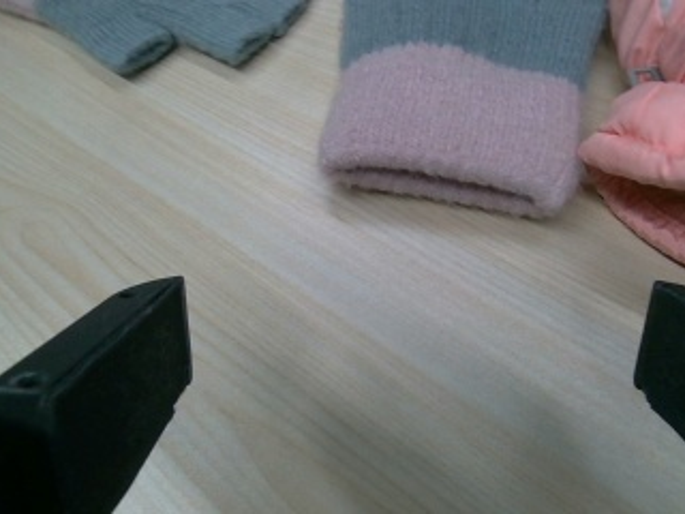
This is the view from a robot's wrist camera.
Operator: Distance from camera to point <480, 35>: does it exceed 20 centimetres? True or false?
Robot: false
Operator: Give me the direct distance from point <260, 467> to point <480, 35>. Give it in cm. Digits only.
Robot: 15.4
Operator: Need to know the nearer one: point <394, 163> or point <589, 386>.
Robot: point <589, 386>
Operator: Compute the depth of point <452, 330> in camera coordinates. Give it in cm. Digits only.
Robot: 13.0
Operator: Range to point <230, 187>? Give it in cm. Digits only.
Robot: 16.5
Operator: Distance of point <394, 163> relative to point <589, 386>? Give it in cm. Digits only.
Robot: 8.2
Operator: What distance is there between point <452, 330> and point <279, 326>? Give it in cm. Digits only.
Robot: 5.0
